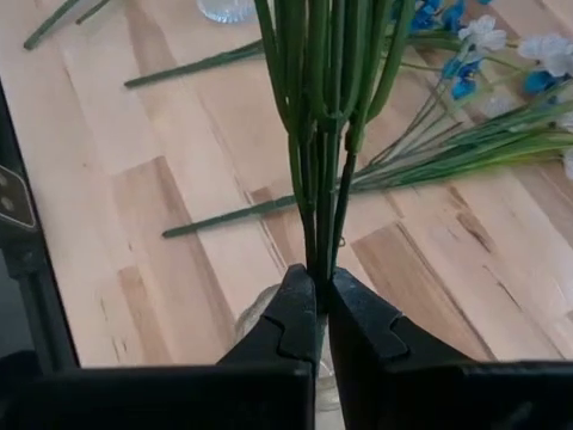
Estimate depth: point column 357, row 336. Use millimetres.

The depth is 69 millimetres.

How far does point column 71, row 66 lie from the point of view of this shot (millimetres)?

About 316 millimetres from the camera.

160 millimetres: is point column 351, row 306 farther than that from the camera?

nope

